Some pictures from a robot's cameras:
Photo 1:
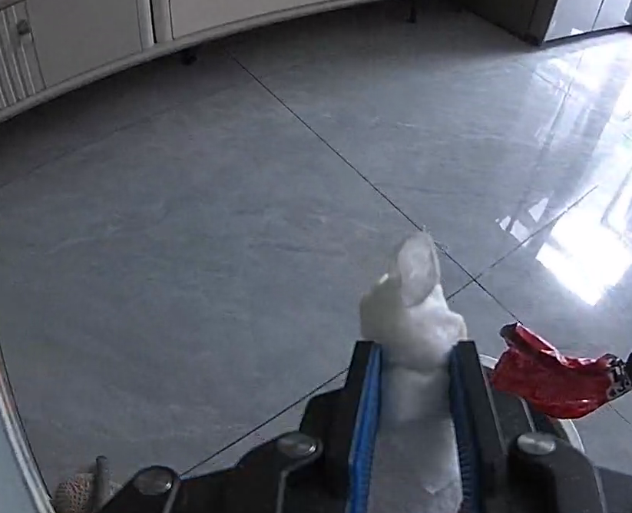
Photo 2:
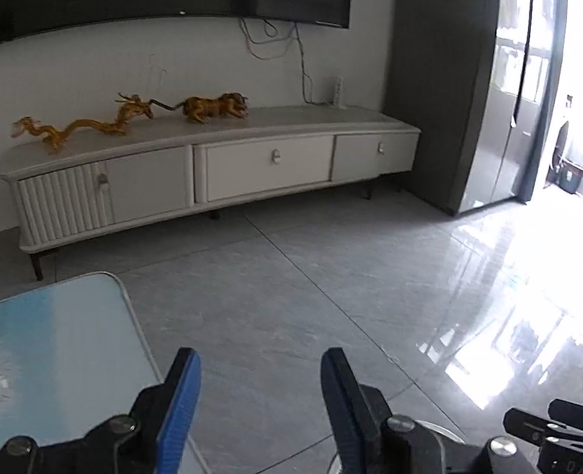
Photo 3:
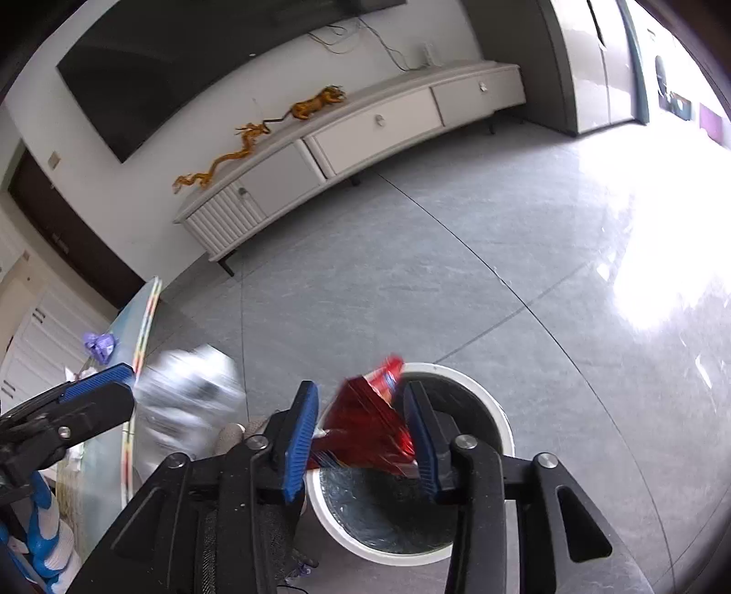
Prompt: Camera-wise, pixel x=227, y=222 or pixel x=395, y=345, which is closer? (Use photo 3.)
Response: Pixel x=395, y=345

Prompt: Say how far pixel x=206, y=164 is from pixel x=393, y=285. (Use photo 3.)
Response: 107.6 centimetres

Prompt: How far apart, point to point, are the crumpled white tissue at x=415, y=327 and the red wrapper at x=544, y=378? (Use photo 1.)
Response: 13.1 centimetres

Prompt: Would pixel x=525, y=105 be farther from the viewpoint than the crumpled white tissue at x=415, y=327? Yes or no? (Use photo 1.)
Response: Yes

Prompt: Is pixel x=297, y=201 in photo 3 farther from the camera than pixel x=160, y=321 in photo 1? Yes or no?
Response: Yes

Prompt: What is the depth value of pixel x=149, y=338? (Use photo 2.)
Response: 86.4 centimetres

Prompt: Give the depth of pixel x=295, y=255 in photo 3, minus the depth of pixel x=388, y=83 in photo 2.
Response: -73.8 centimetres

